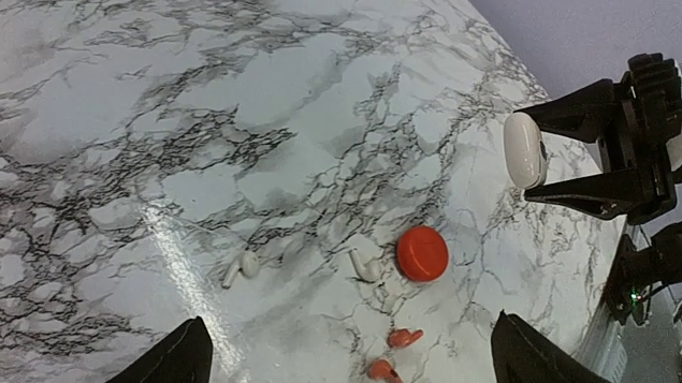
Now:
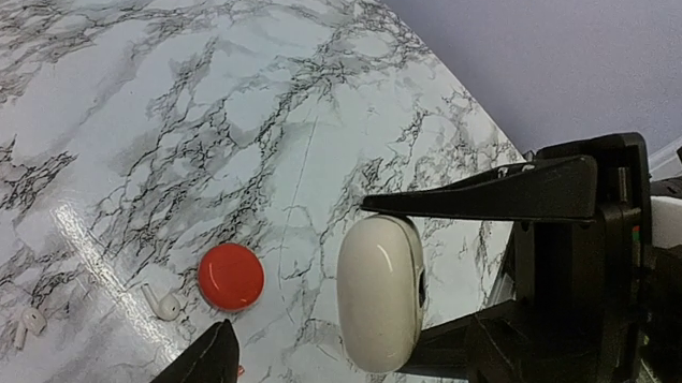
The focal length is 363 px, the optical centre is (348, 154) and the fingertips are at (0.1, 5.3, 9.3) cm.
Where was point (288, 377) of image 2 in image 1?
[451, 347]
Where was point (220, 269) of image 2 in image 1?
[418, 245]
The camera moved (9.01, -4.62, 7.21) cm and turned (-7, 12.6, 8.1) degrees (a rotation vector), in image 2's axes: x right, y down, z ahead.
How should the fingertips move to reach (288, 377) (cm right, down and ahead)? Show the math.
Match in image 1: (451, 347)
Lens distortion: too large to triangulate
Estimated depth ≈ 23.6 cm
Right of the camera ≈ -4.5 cm
Down from the camera ≈ 16.8 cm
From the fingertips = (right, down, depth) − fingertips = (-4.5, 16.8, 23.6) − (0.1, 5.3, 9.3) = (-4.6, 11.5, 14.3) cm
Is that point where the fingertips would close? no
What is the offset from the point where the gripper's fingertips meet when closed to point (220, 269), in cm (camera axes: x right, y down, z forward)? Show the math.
Match in image 1: (418, 245)
Lens distortion: too large to triangulate
Estimated depth ≈ 23.5 cm
Right of the camera ≈ -8.9 cm
Down from the camera ≈ 8.1 cm
From the fingertips = (right, down, depth) − fingertips = (-8.9, 8.1, 23.5) − (0.1, 5.3, 9.3) = (-9.0, 2.8, 14.2) cm
Is that point where the fingertips would close? no
